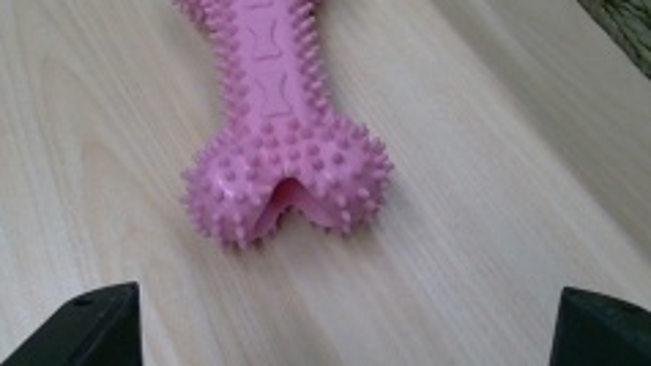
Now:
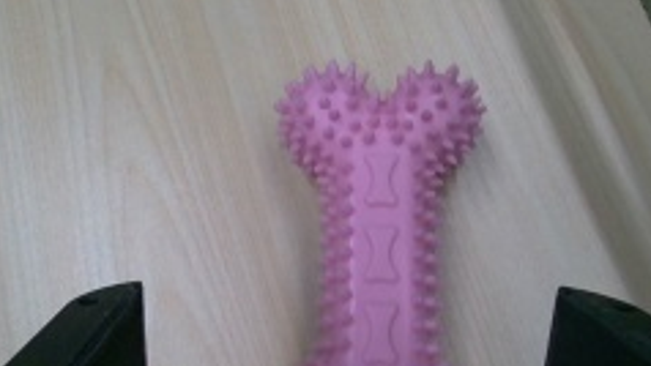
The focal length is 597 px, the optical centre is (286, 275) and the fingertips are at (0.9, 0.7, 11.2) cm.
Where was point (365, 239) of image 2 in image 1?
[248, 31]
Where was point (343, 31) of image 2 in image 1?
out of view
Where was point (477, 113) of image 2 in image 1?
out of view
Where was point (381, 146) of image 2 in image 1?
out of view
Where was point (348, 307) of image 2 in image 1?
[243, 81]
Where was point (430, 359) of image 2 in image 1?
[321, 109]
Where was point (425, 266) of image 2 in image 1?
[303, 45]
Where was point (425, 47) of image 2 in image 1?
out of view
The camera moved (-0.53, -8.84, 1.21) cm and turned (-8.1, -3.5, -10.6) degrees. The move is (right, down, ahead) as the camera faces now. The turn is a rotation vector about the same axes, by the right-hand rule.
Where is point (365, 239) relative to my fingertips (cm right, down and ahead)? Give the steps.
Same point in image 1: (248, 31)
Lens distortion: small
With the camera's turn undone = (248, 31) rotated by (8.1, 3.5, 10.6) degrees = (340, -74)
Shift in y = -74 − 239 = -313 px
Pixels from centre = -74 − 275 = -349 px
Depth = (focal length × move down − pixels from centre × move ahead) / shift = (597 × (-8.84) − (-349) × 1.21) / (-313) = (-5277.48 − (-422.29)) / (-313) = -4855.19 / (-313) = 15.5 cm
Right of the camera = (x − centre x) × depth / focal length = (365 − 286) × 15.5 / 597 = 2.1 cm
Down from the camera = (y − centre y) × depth / focal length = (239 − 275) × 15.5 / 597 = -0.9 cm
Offset = (right, down, depth) − fingertips = (2.1, -0.9, 15.5) − (0.9, 0.7, 11.2) = (1.2, -1.6, 4.3) cm
Between the fingers? no
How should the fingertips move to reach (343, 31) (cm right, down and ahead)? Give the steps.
Same point in image 1: out of view, so can't triangulate
Depth ≈ 20.3 cm
Right of the camera = (x − centre x) × depth / focal length = (343 − 286) × 20.3 / 597 = 1.9 cm
Down from the camera = (y − centre y) × depth / focal length = (31 − 275) × 20.3 / 597 = -8.3 cm
Offset = (right, down, depth) − fingertips = (1.9, -8.3, 20.3) − (0.9, 0.7, 11.2) = (1.0, -9.0, 9.1) cm
Between the fingers? no
